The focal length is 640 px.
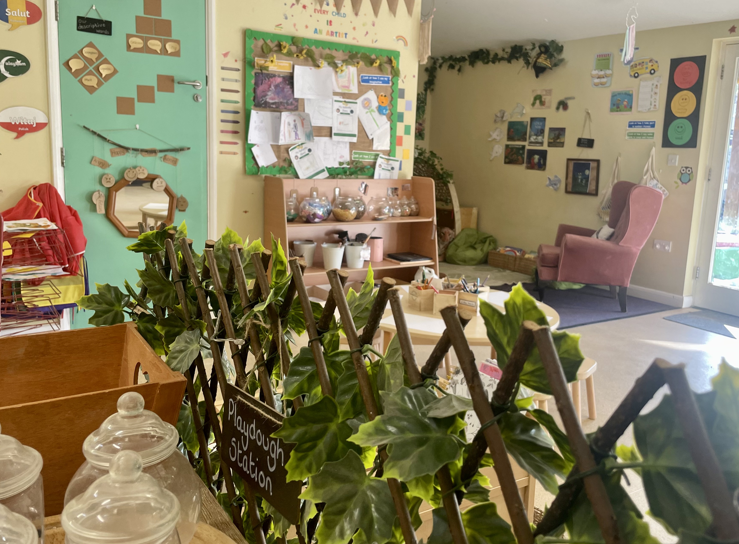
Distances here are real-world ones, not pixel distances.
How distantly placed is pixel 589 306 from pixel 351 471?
17.7 ft

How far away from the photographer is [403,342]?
680 mm

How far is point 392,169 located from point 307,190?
76cm

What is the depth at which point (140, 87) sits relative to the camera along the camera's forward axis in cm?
375

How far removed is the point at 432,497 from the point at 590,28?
21.0ft

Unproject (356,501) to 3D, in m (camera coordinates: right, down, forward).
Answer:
(-0.01, 0.25, 0.68)

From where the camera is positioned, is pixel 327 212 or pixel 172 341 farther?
pixel 327 212

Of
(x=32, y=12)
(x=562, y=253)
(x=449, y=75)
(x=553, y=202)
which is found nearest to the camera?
(x=32, y=12)

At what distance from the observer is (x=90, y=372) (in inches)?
48.1

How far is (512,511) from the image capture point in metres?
0.52

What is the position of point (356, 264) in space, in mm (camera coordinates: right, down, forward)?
(-89, -50, 4399)

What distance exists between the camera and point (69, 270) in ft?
11.0

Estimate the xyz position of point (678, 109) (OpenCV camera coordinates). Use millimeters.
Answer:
(2765, -1457, 5635)

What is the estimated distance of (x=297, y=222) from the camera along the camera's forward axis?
429 cm

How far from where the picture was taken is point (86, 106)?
3609 millimetres

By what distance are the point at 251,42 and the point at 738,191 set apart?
14.0ft

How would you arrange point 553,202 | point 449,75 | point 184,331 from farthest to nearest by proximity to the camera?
point 449,75 → point 553,202 → point 184,331

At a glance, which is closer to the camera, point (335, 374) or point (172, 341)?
point (335, 374)

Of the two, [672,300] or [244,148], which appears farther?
[672,300]

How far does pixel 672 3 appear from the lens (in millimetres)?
5027

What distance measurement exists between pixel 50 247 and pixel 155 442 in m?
2.98

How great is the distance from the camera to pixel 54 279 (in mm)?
3320

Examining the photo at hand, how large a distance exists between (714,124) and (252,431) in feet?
18.9
